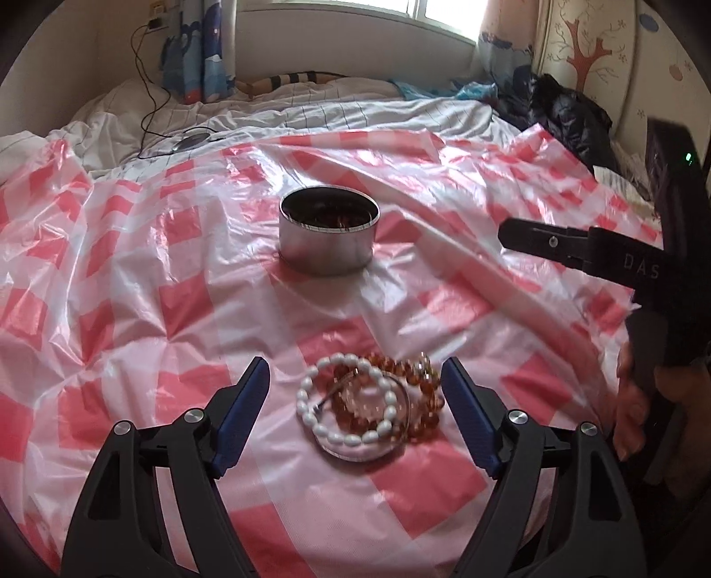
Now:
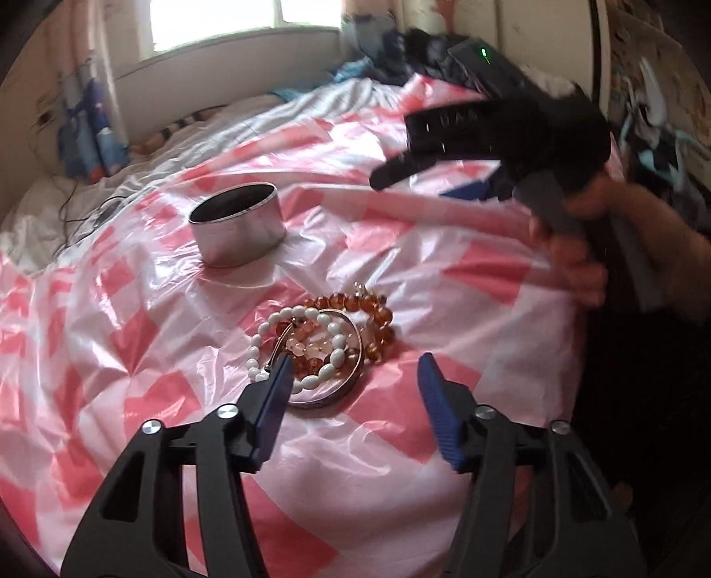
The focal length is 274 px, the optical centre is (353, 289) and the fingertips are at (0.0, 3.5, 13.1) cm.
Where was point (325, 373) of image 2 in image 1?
[369, 438]
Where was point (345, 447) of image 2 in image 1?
[360, 506]
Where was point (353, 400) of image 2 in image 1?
[381, 468]
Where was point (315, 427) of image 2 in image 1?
[341, 479]
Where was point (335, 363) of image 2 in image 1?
[380, 433]
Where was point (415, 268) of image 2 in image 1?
[478, 360]
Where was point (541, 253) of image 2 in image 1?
[584, 387]
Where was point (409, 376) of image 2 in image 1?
[434, 465]
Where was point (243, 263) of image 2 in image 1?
[320, 274]
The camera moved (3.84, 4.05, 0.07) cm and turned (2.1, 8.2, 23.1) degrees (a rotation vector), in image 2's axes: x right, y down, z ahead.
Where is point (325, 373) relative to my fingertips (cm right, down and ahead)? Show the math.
In image 1: (369, 438)
Lens distortion: too large to triangulate
Depth by eye ≈ 14.0 cm
Right of the camera = (x − centre x) × depth / focal length = (325 − 353) × 14.0 / 274 = -1.4 cm
Down from the camera = (y − centre y) × depth / focal length = (373 − 289) × 14.0 / 274 = 4.3 cm
From the fingertips = (right, down, depth) − fingertips = (-1.4, 4.3, 14.0) − (0.0, 3.5, 13.1) = (-1.4, 0.8, 0.9) cm
If I closed now, would that point be between the fingertips? maybe
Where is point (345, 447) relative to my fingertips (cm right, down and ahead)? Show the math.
In image 1: (360, 506)
Lens distortion: too large to triangulate
Depth by eye ≈ 11.2 cm
Right of the camera ≈ -0.4 cm
Down from the camera ≈ 7.4 cm
From the fingertips = (right, down, depth) − fingertips = (-0.4, 7.4, 11.2) − (0.0, 3.5, 13.1) = (-0.4, 3.9, -1.9) cm
If I closed now, would that point be between the fingertips? no
